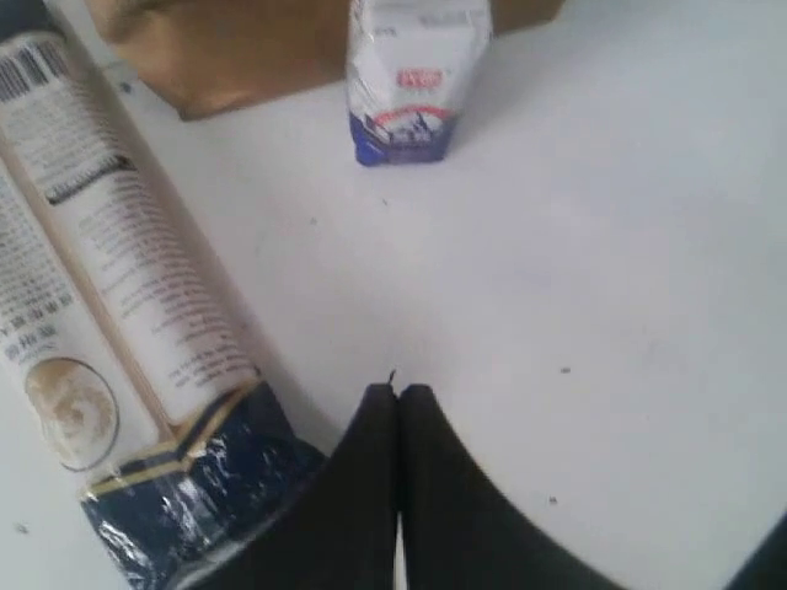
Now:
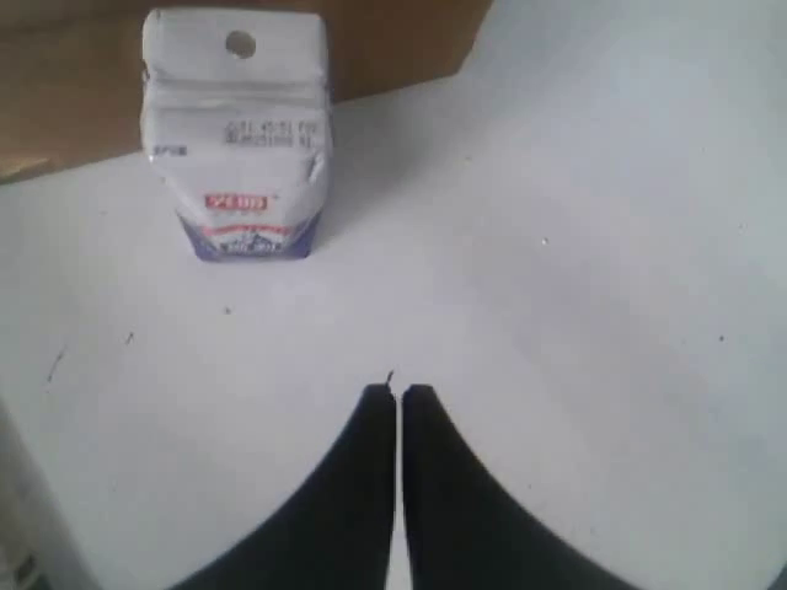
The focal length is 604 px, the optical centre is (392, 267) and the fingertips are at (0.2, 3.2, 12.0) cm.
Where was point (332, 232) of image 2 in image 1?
[464, 141]
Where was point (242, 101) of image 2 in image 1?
out of view
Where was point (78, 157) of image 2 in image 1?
[270, 89]
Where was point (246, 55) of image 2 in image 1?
out of view
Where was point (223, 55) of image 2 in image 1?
out of view
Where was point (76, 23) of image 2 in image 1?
out of view
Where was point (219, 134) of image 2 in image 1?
[416, 16]
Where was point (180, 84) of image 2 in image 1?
out of view
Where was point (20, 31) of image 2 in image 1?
out of view
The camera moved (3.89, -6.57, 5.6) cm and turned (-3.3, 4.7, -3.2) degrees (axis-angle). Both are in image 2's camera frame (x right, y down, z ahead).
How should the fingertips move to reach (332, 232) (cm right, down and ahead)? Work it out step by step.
In image 1: (464, 141)
Lens distortion: small
Corrected for the turn = (464, 141) rotated by (3.3, -4.7, 3.2) degrees = (423, 108)
Disparity in y = 108 − 232 = -124 px
Pixels from centre = 108 − 267 = -159 px
Depth = (focal length × move down − pixels from centre × move ahead) / disparity = (604 × (-6.57) − (-159) × 5.6) / (-124) = (-3968.28 − (-890.4)) / (-124) = -3077.88 / (-124) = 24.8 cm
Right of the camera = (x − centre x) × depth / focal length = (332 − 392) × 24.8 / 604 = -2.5 cm
Down from the camera = (y − centre y) × depth / focal length = (232 − 267) × 24.8 / 604 = -1.4 cm
From the fingertips = (right, down, depth) − fingertips = (-2.5, -1.4, 24.8) − (0.2, 3.2, 12.0) = (-2.7, -4.6, 12.8) cm
Would closing now pinch that exact spot? no
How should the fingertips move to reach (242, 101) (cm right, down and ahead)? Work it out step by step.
In image 1: out of view, so can't triangulate
Estimated depth ≈ 15.4 cm
Right of the camera = (x − centre x) × depth / focal length = (242 − 392) × 15.4 / 604 = -3.8 cm
Down from the camera = (y − centre y) × depth / focal length = (101 − 267) × 15.4 / 604 = -4.2 cm
From the fingertips = (right, down, depth) − fingertips = (-3.8, -4.2, 15.4) − (0.2, 3.2, 12.0) = (-4.0, -7.4, 3.4) cm
Would closing now pinch that exact spot? no
